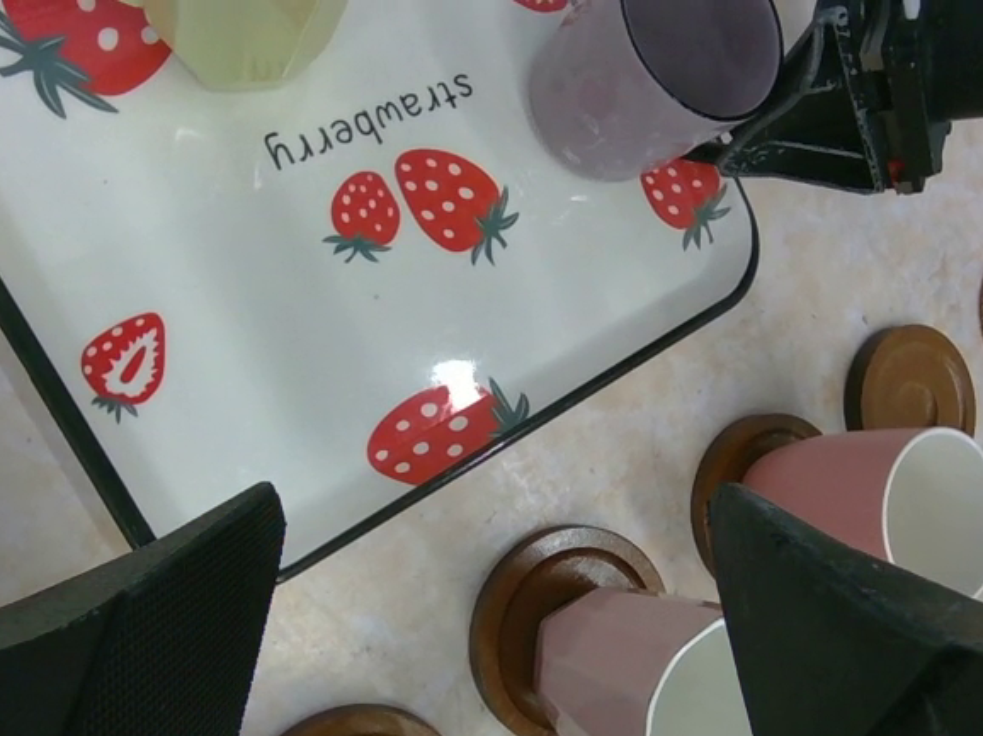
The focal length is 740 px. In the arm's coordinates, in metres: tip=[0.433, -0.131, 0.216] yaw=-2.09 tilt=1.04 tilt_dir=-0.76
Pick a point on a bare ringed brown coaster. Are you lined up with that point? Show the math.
Bare ringed brown coaster: at (761, 432)
Going straight down, the gripper lands at: (333, 500)
Gap right in the picture ~ 0.238 m
Gap up in the picture ~ 0.038 m
Picture right, in the arm's axes = (cos(yaw), sin(yaw)) = (cos(-2.09), sin(-2.09)) = (-0.496, -0.868)
Picture up, in the arm's axes = (-sin(yaw), cos(yaw)) = (0.868, -0.496)
Move = gap right * picture right + gap up * picture up = 0.238 * (-0.496, -0.868) + 0.038 * (0.868, -0.496) = (-0.085, -0.225) m
Goal = tip + move = (0.433, -0.131) + (-0.085, -0.225) = (0.348, -0.356) m
Distance to move = sqrt((-0.085)**2 + (-0.225)**2) = 0.241 m
Lined up (within 0.02 m)? 0.241 >= 0.02, so no
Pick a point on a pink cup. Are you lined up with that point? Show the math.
Pink cup: at (851, 493)
Going straight down, the gripper lands at: (333, 500)
Gap right in the picture ~ 0.216 m
Gap up in the picture ~ 0.003 m
Picture right, in the arm's axes = (cos(yaw), sin(yaw)) = (cos(-2.09), sin(-2.09)) = (-0.496, -0.868)
Picture up, in the arm's axes = (-sin(yaw), cos(yaw)) = (0.868, -0.496)
Move = gap right * picture right + gap up * picture up = 0.216 * (-0.496, -0.868) + 0.003 * (0.868, -0.496) = (-0.105, -0.189) m
Goal = tip + move = (0.433, -0.131) + (-0.105, -0.189) = (0.328, -0.320) m
Distance to move = sqrt((-0.105)**2 + (-0.189)**2) = 0.216 m
Lined up (within 0.02 m)? 0.216 >= 0.02, so no
